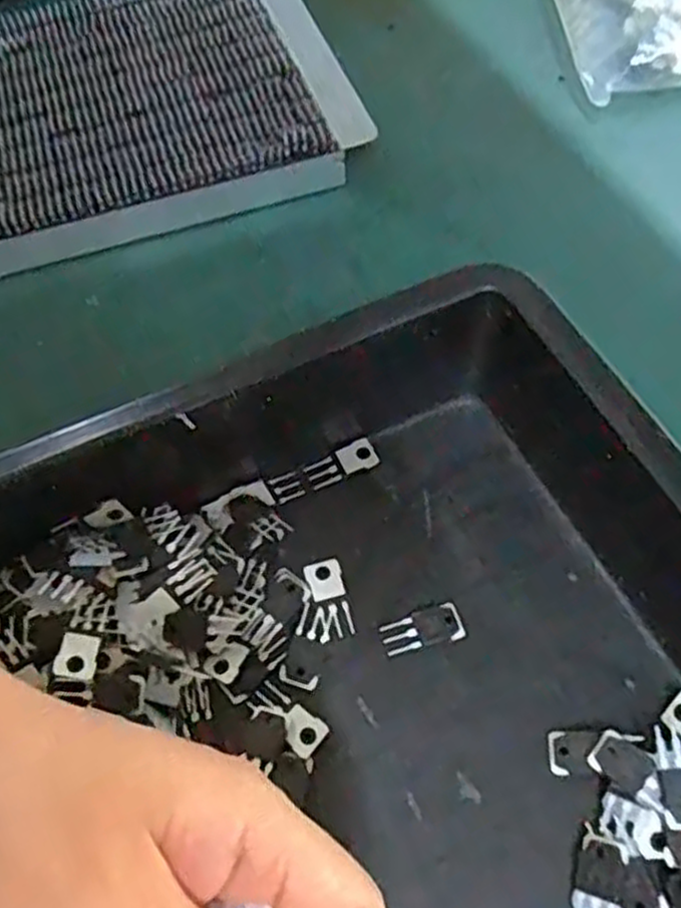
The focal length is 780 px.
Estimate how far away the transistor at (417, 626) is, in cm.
32.9
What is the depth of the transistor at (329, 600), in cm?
33.7
